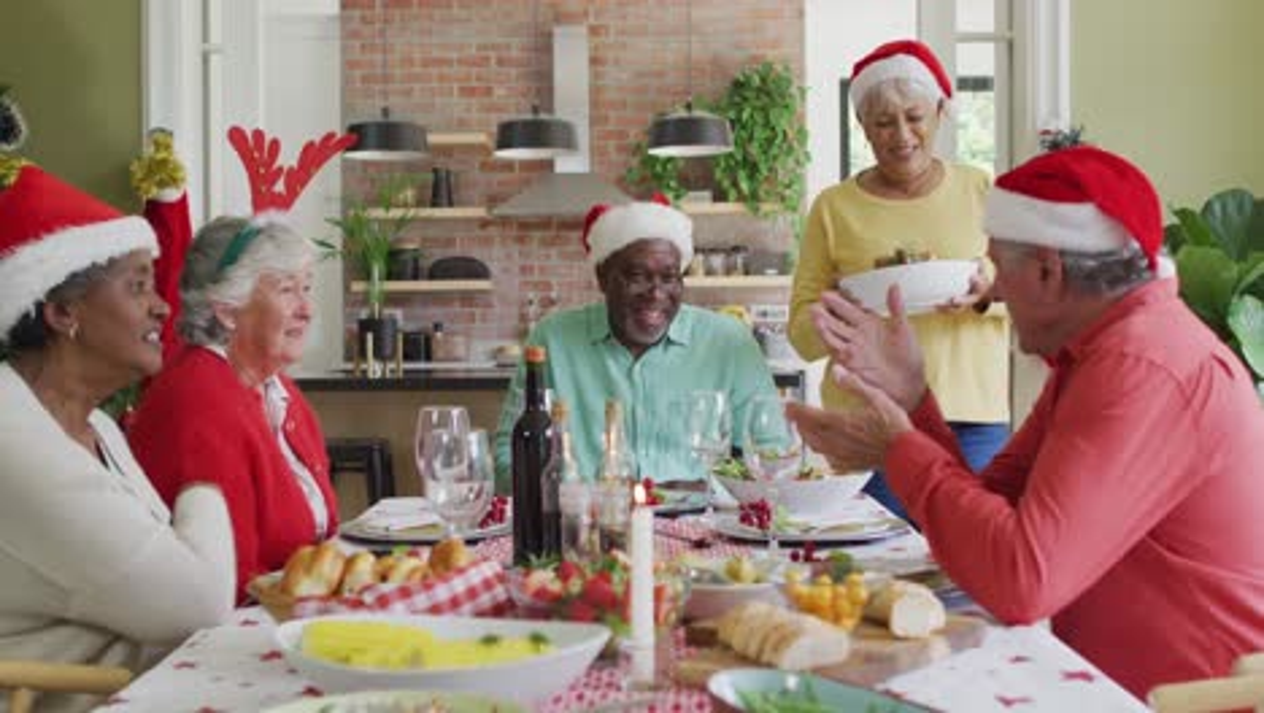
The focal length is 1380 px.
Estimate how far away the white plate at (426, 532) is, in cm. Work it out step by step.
Edge pixels: (341, 529), (510, 534)
True size: about 25.9 cm
Apparent size = sqrt((510 - 341)^2 + (534 - 529)^2) = 169 px
Depth = focal length * true size / apparent size = 1380 * 25.9 / 169 = 211.5 cm
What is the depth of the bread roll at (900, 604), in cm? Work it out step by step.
Edge pixels: (864, 613), (947, 613)
True size: about 8.3 cm
Apparent size = 947 - 864 = 83 px
Depth = focal length * true size / apparent size = 1380 * 8.3 / 83 = 138.0 cm
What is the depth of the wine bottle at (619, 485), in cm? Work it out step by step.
Edge pixels: (617, 399), (617, 551)
True size: about 18.5 cm
Apparent size = 551 - 399 = 152 px
Depth = focal length * true size / apparent size = 1380 * 18.5 / 152 = 168.0 cm
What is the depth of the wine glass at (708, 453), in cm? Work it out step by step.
Edge pixels: (708, 390), (708, 512)
True size: about 18.3 cm
Apparent size = 512 - 390 = 122 px
Depth = focal length * true size / apparent size = 1380 * 18.3 / 122 = 207.0 cm
